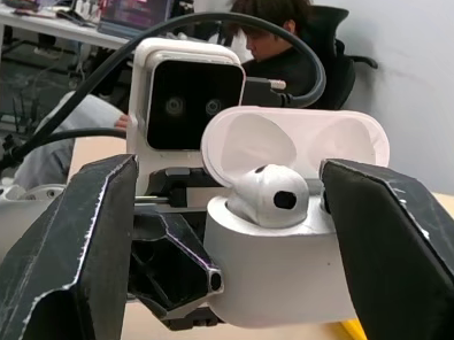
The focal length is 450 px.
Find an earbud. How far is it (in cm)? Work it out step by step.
Position in the image: (270, 196)
Endpoints: (267, 165), (267, 228)
Apparent span = 228 − 165 = 63 px
Physical span ≈ 1.6 cm
Depth = focal length × physical span / apparent span = 450 × 1.6 / 63 = 11.4 cm
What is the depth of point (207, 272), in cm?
11.1
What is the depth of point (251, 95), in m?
0.220
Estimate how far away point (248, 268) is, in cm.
11.2
